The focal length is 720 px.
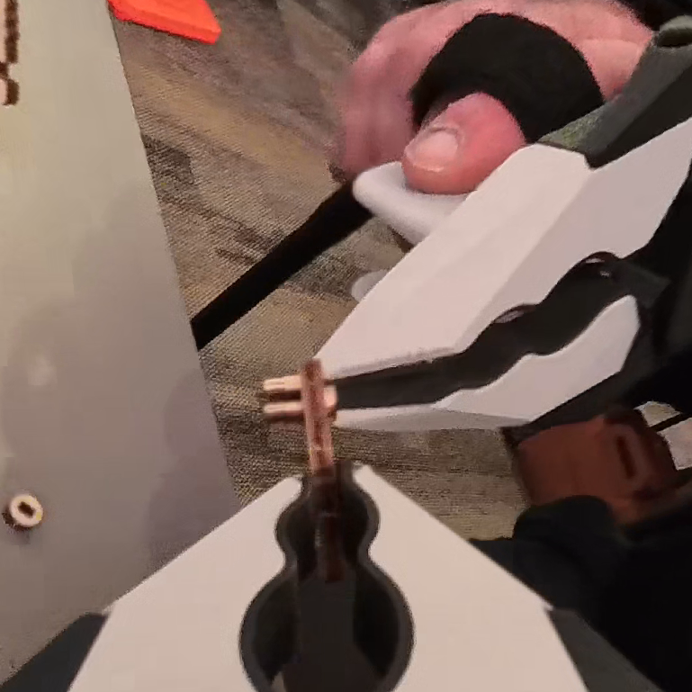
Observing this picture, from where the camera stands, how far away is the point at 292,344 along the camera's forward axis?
1511 millimetres

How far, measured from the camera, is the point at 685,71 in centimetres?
16.2

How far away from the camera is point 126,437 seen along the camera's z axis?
19.7 cm

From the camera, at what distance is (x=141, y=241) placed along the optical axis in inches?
9.59

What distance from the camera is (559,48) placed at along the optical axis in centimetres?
18.8

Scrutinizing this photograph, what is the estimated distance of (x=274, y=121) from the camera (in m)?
1.895
